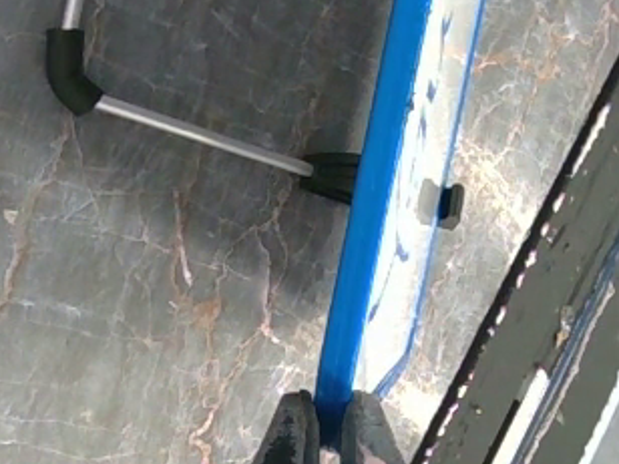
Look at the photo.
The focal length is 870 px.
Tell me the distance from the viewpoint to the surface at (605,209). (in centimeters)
45.7 cm
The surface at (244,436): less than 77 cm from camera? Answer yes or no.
yes
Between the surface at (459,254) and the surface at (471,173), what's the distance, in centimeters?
3.6 cm
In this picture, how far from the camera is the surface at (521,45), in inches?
15.8 in
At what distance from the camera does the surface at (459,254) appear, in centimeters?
39.0 cm
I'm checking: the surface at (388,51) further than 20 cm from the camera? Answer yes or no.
no
